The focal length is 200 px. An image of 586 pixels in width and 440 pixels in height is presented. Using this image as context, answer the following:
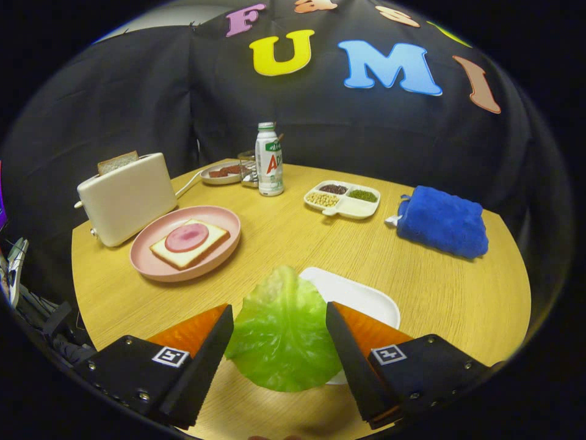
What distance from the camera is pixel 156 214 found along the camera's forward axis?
369 millimetres

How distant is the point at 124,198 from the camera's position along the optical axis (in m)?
0.28

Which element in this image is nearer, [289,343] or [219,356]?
[219,356]

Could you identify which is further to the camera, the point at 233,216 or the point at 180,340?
the point at 233,216

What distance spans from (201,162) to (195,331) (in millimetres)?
1126

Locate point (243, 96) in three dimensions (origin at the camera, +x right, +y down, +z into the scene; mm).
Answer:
(-211, -632, 688)

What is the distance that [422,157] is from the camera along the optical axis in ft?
1.69

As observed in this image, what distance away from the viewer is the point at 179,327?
0.09m

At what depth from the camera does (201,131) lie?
0.89m

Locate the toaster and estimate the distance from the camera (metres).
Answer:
(127, 199), 0.289 metres

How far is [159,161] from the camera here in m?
0.34

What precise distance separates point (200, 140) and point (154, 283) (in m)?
0.98

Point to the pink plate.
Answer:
(146, 265)

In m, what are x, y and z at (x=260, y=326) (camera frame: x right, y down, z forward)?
(-0.026, 0.103, 0.141)

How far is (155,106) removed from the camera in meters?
0.63

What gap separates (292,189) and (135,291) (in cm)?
44.7

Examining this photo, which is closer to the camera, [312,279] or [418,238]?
[312,279]

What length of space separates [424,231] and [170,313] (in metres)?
0.41

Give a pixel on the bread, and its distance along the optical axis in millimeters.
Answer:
[188,258], 251 millimeters

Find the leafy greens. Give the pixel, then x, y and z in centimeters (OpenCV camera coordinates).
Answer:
[282,333], at (-0.7, 10.5, 13.3)

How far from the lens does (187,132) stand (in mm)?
871
